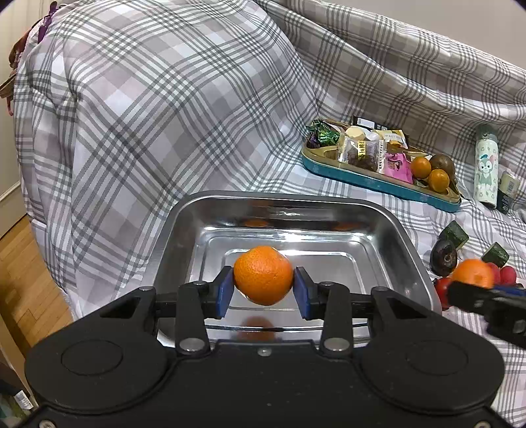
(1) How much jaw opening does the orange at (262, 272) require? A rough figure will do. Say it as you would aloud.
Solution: thirty-five millimetres
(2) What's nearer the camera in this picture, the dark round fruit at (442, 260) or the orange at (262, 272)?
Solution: the orange
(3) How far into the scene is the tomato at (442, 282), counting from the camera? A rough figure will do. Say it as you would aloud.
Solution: two hundred millimetres
